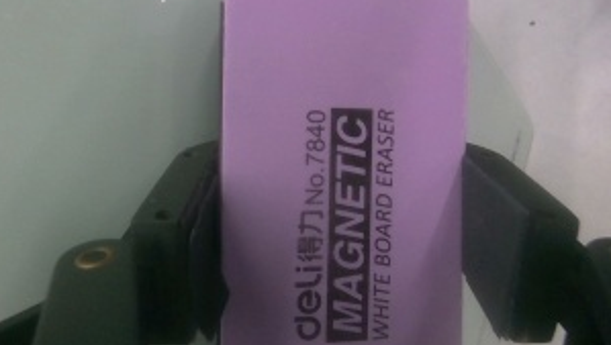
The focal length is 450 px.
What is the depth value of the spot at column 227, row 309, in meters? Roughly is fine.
0.08 m
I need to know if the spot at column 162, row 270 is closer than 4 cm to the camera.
no
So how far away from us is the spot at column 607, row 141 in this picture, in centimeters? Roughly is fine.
22 cm
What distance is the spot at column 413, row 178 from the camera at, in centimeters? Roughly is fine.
8 cm
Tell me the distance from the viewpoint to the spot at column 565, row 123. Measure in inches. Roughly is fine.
9 in
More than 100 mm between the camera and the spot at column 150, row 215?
no
